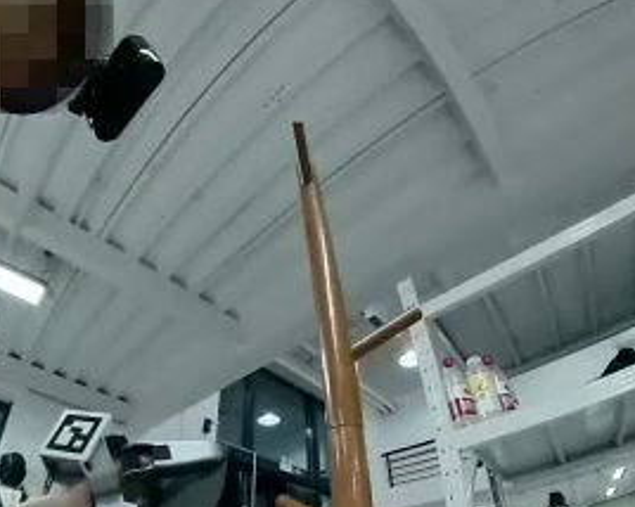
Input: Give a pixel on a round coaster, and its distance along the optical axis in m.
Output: I can't tell, because I don't see any round coaster.
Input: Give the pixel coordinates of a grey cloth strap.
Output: I don't see any grey cloth strap in this image.
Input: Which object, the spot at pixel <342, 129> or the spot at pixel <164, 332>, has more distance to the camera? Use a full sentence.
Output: When the spot at pixel <342, 129> and the spot at pixel <164, 332> are compared by camera distance, the farther is the spot at pixel <164, 332>.
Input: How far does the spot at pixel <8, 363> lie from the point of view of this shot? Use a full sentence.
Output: The depth of the spot at pixel <8, 363> is 2.53 m.
